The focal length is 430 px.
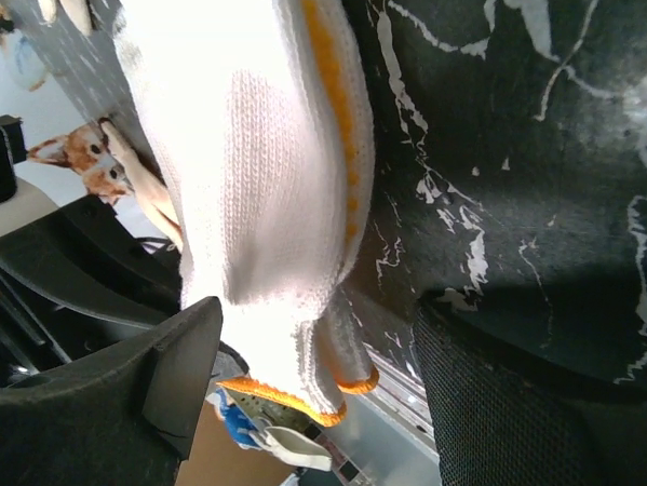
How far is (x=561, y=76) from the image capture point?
65 millimetres

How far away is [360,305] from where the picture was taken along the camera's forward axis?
20.2cm

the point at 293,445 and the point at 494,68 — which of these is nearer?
the point at 494,68

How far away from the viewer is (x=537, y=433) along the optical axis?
64 mm

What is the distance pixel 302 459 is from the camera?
72.6 cm

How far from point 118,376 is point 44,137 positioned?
727 millimetres

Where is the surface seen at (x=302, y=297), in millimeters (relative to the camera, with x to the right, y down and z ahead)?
(-6, 17, 128)

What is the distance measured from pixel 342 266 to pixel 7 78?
71.8 centimetres

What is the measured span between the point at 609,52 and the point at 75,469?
0.324 ft

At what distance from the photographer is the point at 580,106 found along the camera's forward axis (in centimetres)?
6.6

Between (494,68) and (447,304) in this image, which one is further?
(447,304)

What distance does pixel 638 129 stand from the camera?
0.201 ft

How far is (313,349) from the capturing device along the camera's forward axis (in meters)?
0.143

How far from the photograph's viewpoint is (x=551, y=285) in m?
0.095

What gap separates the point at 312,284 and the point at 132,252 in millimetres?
128

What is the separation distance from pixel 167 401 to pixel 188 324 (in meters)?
0.021

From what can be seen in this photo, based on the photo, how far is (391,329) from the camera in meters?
0.190

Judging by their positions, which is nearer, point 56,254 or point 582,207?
point 582,207

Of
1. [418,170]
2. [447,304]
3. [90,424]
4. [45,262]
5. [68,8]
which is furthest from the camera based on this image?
[68,8]

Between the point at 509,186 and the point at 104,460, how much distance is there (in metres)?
0.091

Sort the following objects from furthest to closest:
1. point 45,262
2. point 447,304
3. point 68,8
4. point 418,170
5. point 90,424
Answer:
point 68,8 > point 45,262 > point 447,304 > point 418,170 > point 90,424

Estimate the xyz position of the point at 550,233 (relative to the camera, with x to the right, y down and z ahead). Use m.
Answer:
(0.046, -0.002, 0.086)

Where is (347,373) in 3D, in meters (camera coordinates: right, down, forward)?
(0.009, 0.049, 0.159)
